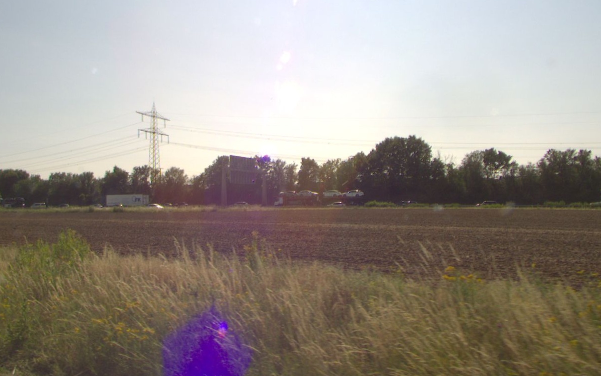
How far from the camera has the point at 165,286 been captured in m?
6.77

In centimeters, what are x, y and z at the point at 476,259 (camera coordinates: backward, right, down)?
(-1119, 380, 153)

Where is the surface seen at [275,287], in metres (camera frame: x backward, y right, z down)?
(-6.27, -0.33, 1.24)

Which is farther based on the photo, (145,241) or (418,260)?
(145,241)

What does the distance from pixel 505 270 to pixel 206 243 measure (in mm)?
8146

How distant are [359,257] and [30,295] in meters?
7.29

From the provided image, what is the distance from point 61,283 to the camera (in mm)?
6764

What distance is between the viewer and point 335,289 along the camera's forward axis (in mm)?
5762

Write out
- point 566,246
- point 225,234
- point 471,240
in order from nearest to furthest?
point 566,246, point 471,240, point 225,234

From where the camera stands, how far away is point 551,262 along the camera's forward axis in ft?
36.0

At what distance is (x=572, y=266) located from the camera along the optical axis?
10.4m

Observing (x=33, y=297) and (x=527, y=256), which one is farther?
(x=527, y=256)

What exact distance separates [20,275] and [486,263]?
29.3ft

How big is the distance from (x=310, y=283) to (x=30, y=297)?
3.88 meters

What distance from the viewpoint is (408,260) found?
36.6 feet

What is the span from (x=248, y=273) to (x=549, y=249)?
32.7 feet

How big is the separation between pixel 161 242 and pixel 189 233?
12.5ft

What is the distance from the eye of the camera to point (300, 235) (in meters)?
17.3

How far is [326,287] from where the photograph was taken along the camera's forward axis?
5838 millimetres

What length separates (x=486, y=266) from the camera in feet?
33.7

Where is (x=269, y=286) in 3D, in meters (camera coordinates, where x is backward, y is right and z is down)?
(-6.15, -0.40, 1.21)

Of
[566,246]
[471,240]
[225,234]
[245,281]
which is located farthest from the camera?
[225,234]

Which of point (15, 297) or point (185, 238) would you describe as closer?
point (15, 297)
